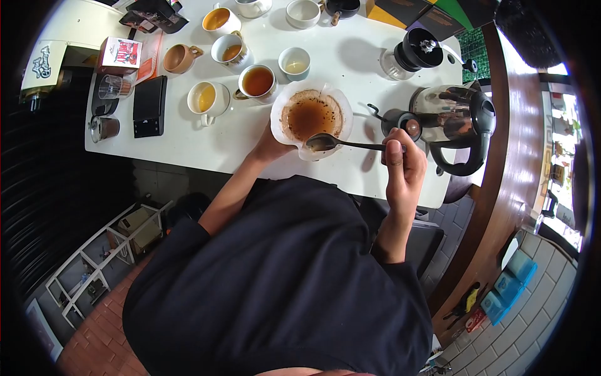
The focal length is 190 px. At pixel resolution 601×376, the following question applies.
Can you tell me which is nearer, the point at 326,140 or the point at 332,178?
the point at 326,140

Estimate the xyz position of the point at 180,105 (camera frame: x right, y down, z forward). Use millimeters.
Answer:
(-316, -229, 435)

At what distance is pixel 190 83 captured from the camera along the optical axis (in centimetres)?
41.9

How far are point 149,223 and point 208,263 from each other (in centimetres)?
162.6

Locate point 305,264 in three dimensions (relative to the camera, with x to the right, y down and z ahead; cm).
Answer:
(1.3, 8.8, 21.0)

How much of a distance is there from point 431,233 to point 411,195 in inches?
24.60

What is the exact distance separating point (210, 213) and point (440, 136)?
57.5 centimetres

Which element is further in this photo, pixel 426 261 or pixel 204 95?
pixel 426 261

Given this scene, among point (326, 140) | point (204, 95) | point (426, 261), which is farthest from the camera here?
point (426, 261)

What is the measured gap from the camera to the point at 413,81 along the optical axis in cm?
38.2

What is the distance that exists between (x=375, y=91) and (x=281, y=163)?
0.299 m

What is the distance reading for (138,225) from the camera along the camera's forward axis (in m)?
1.201

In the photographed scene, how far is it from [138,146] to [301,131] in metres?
0.559

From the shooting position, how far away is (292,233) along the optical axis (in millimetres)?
254

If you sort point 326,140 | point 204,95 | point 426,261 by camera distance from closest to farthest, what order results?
1. point 326,140
2. point 204,95
3. point 426,261

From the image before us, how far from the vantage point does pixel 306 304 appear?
168 mm

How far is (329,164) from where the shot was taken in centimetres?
46.5

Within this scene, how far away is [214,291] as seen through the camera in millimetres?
162

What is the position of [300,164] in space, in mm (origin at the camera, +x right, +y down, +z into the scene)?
(16, -55, 468)

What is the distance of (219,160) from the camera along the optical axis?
1.550 feet

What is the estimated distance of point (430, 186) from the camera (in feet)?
1.516

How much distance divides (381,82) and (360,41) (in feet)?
0.421

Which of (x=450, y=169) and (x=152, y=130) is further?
(x=152, y=130)
